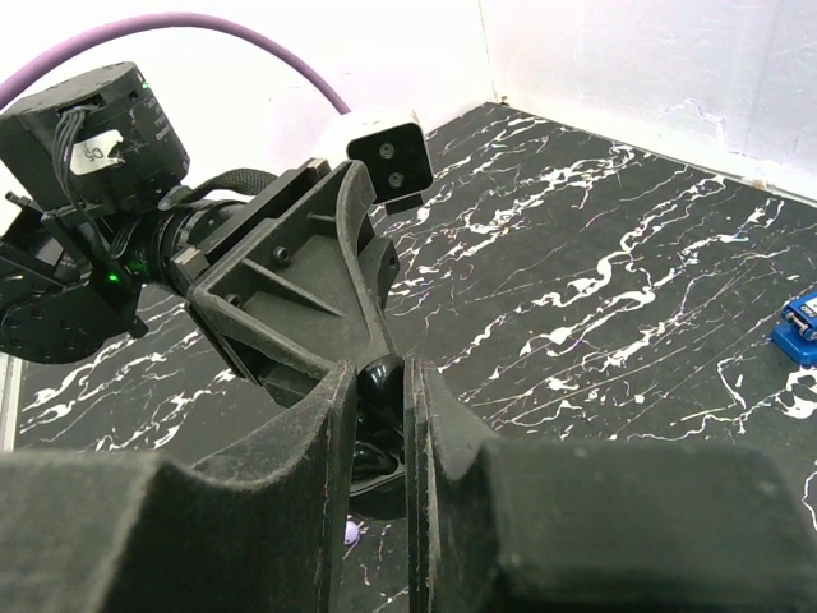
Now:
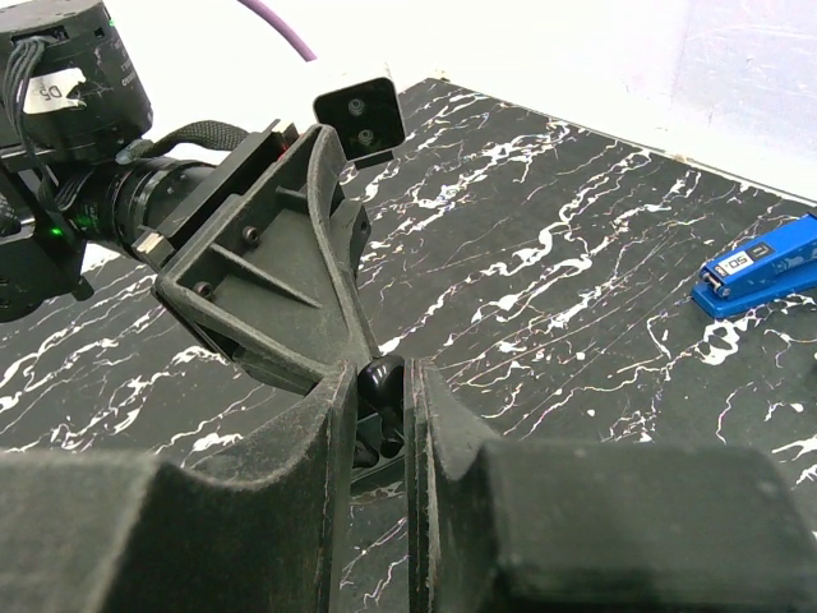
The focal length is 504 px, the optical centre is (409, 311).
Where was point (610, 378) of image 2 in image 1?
[673, 426]
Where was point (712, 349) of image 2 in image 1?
[797, 400]
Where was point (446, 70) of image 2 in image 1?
[505, 94]
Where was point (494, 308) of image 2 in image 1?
[545, 341]
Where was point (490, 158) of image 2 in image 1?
[548, 183]
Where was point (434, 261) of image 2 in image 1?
[484, 288]
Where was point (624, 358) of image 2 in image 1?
[690, 404]
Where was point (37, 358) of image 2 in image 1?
[92, 368]
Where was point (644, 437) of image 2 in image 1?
hidden
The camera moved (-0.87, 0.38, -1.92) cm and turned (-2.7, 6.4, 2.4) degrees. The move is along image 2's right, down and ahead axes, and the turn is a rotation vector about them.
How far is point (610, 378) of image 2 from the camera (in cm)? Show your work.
Match in image 1: (673, 426)
Lens distortion: small
With the camera's turn undone = (673, 426) rotated by (2.7, -6.4, -2.4) degrees = (607, 387)
Parallax in y = 387 - 378 = 9 px, too small to triangulate
Estimated depth ≈ 36.0 cm
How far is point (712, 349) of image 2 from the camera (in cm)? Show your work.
Match in image 1: (797, 400)
Lens distortion: small
With the camera's turn undone = (797, 400) rotated by (2.7, -6.4, -2.4) degrees = (715, 356)
Parallax in y = 356 - 349 = 7 px, too small to triangulate
Estimated depth ≈ 35.8 cm
